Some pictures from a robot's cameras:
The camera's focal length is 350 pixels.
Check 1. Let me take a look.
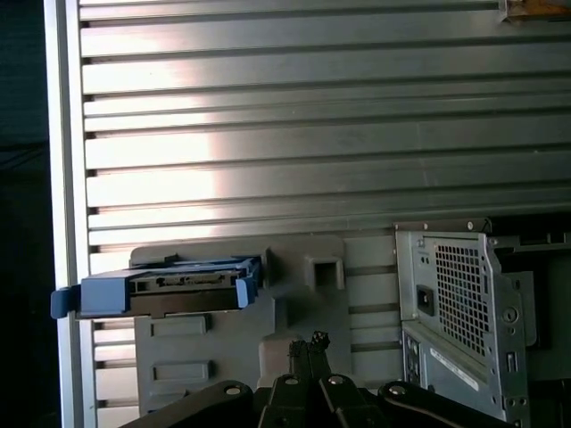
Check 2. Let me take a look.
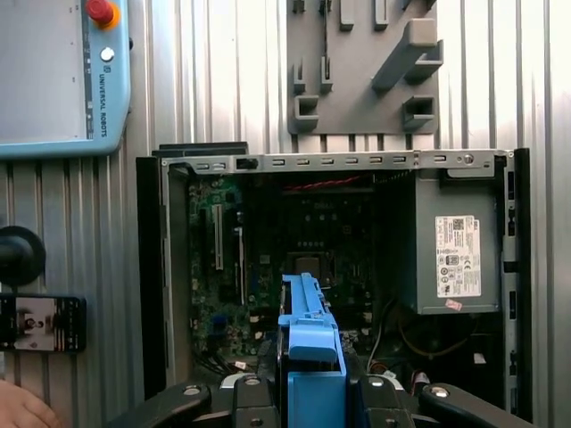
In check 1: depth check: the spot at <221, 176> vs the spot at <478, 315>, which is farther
The spot at <221, 176>.
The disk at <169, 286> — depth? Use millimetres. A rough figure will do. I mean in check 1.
About 212 mm.
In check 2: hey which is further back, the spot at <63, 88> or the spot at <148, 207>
The spot at <63, 88> is further.
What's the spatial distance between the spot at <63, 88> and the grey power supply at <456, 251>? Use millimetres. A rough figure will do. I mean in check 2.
Best guess: 506 mm.
